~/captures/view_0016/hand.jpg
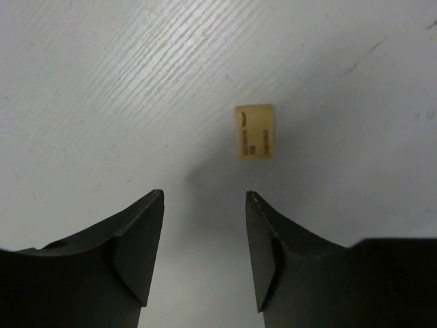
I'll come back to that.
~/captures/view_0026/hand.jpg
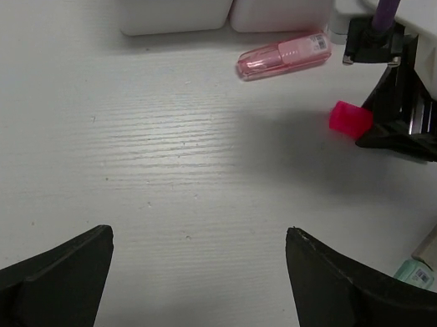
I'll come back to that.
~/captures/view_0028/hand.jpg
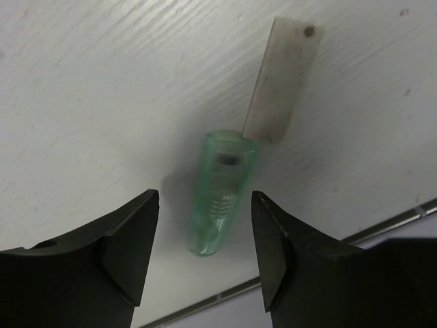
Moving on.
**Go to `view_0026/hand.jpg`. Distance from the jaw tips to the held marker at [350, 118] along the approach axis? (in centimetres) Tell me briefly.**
Roughly 15.0 cm.

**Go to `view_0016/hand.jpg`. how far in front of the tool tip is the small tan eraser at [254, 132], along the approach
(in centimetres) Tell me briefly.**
Roughly 3.7 cm ahead of the tips.

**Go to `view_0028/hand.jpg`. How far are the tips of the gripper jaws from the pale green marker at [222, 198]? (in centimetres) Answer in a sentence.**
It's 1.1 cm.

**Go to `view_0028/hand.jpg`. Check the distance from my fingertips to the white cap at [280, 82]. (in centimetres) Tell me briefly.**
Around 7.1 cm to the white cap at [280, 82].

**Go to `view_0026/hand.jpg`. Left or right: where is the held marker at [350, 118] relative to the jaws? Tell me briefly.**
The held marker at [350, 118]? right.

